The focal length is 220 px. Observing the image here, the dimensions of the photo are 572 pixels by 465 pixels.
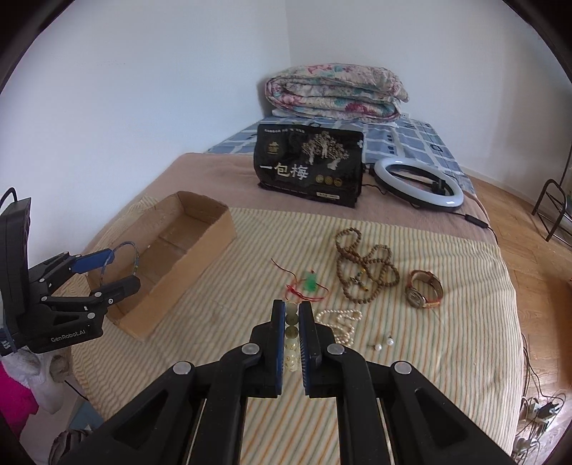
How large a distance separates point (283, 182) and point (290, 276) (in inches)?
9.19

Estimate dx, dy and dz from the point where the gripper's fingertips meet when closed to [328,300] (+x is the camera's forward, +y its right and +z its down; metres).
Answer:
(0.155, 0.053, 0.033)

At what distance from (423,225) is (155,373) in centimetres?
51.6

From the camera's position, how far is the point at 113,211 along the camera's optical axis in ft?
1.614

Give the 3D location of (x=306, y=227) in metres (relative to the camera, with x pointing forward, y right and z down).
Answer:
(0.387, 0.033, -0.037)

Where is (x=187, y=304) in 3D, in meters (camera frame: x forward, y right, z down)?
(0.292, -0.146, 0.083)

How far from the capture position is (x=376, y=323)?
0.830 feet

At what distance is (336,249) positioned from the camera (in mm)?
346

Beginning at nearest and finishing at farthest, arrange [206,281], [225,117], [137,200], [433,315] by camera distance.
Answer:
1. [433,315]
2. [206,281]
3. [137,200]
4. [225,117]

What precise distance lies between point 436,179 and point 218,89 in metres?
0.889

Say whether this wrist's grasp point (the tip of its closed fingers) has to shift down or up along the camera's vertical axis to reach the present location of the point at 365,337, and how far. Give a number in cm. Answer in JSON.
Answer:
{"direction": "down", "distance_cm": 7.4}

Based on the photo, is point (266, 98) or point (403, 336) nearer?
point (403, 336)

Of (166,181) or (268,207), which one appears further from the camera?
(166,181)

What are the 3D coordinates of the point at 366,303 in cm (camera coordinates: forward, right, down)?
(26.9, 10.4, 7.2)

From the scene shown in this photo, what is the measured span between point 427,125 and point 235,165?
124.9 cm

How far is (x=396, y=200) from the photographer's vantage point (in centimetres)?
43.6

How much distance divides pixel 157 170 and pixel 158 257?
1.394ft

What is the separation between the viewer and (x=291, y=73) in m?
0.858

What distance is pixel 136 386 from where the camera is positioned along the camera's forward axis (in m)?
0.201

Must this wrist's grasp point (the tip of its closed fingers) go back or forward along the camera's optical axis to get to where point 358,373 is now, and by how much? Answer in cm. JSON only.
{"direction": "back", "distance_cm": 7.1}

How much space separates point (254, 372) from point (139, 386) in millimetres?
275

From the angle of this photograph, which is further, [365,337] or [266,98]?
[266,98]

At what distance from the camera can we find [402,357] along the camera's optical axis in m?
0.218

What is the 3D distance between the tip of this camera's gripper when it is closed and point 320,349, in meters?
0.057

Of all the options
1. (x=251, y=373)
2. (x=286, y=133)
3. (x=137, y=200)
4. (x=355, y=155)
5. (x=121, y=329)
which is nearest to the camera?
(x=251, y=373)

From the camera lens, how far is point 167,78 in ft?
1.596

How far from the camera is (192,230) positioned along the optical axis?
0.398 meters
